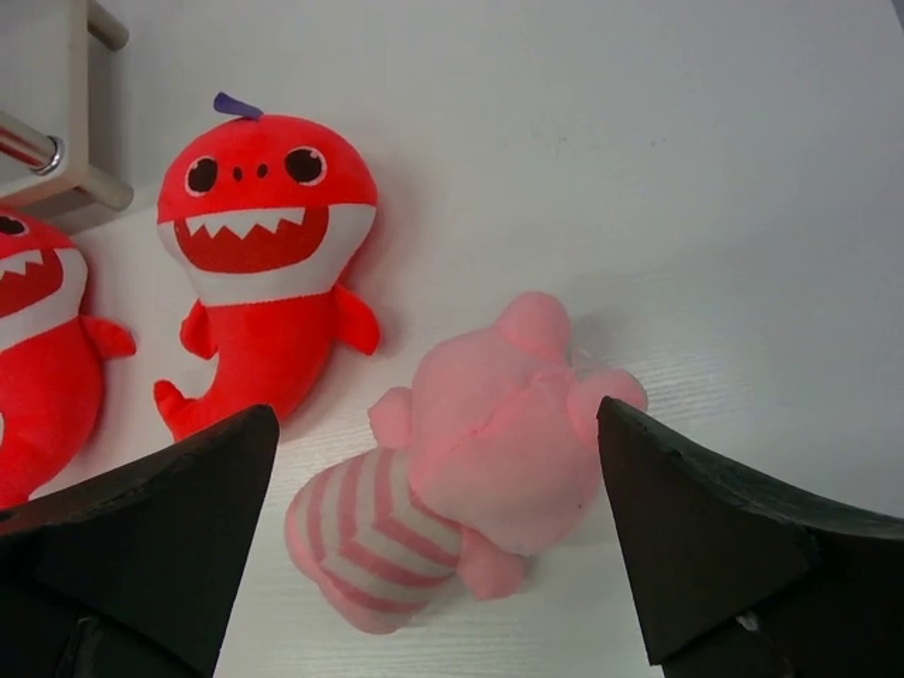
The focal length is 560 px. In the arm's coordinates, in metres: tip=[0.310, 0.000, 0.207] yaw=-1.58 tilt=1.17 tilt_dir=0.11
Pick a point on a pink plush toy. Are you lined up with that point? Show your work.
Pink plush toy: pixel (482, 473)
Spot straight below the gripper: (506, 449)
Gap right in the picture ~ -0.012 m
Gap up in the picture ~ -0.009 m
Picture right, in the arm's axes = (cos(yaw), sin(yaw)) = (cos(-1.58), sin(-1.58)) = (-0.009, -1.000)
Picture up, in the arm's axes = (-sin(yaw), cos(yaw)) = (1.000, -0.009)
Move = gap right * picture right + gap up * picture up = -0.012 * (-0.009, -1.000) + (-0.009) * (1.000, -0.009) = (-0.009, 0.012) m
New position = tip + move = (0.310, 0.000) + (-0.009, 0.012) = (0.301, 0.012) m
Distance to move = sqrt((-0.009)**2 + 0.012**2) = 0.015 m
Lined up (within 0.02 m)? 0.015 < 0.02, so yes
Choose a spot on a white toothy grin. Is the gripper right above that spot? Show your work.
White toothy grin: pixel (240, 222)
Spot straight below the gripper: (506, 449)
Gap right in the picture ~ -0.138 m
Gap up in the picture ~ 0.125 m
Picture right, in the arm's axes = (cos(yaw), sin(yaw)) = (cos(-1.58), sin(-1.58)) = (-0.009, -1.000)
Picture up, in the arm's axes = (-sin(yaw), cos(yaw)) = (1.000, -0.009)
Move = gap right * picture right + gap up * picture up = -0.138 * (-0.009, -1.000) + 0.125 * (1.000, -0.009) = (0.126, 0.137) m
New position = tip + move = (0.310, 0.000) + (0.126, 0.137) = (0.436, 0.137) m
Distance to move = sqrt(0.126**2 + 0.137**2) = 0.186 m
Lined up (within 0.02 m)? 0.186 >= 0.02, so no
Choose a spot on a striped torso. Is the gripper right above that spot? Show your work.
Striped torso: pixel (377, 551)
Spot straight below the gripper: (506, 449)
Gap right in the picture ~ -0.066 m
Gap up in the picture ~ -0.044 m
Picture right, in the arm's axes = (cos(yaw), sin(yaw)) = (cos(-1.58), sin(-1.58)) = (-0.009, -1.000)
Picture up, in the arm's axes = (-sin(yaw), cos(yaw)) = (1.000, -0.009)
Move = gap right * picture right + gap up * picture up = -0.066 * (-0.009, -1.000) + (-0.044) * (1.000, -0.009) = (-0.043, 0.066) m
New position = tip + move = (0.310, 0.000) + (-0.043, 0.066) = (0.267, 0.066) m
Distance to move = sqrt((-0.043)**2 + 0.066**2) = 0.079 m
Lined up (within 0.02 m)? 0.079 >= 0.02, so no
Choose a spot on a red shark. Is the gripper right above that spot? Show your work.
Red shark: pixel (54, 346)
Spot straight below the gripper: (506, 449)
Gap right in the picture ~ -0.312 m
Gap up in the picture ~ 0.081 m
Picture right, in the arm's axes = (cos(yaw), sin(yaw)) = (cos(-1.58), sin(-1.58)) = (-0.009, -1.000)
Picture up, in the arm's axes = (-sin(yaw), cos(yaw)) = (1.000, -0.009)
Move = gap right * picture right + gap up * picture up = -0.312 * (-0.009, -1.000) + 0.081 * (1.000, -0.009) = (0.084, 0.311) m
New position = tip + move = (0.310, 0.000) + (0.084, 0.311) = (0.394, 0.311) m
Distance to move = sqrt(0.084**2 + 0.311**2) = 0.322 m
Lined up (within 0.02 m)? 0.322 >= 0.02, so no
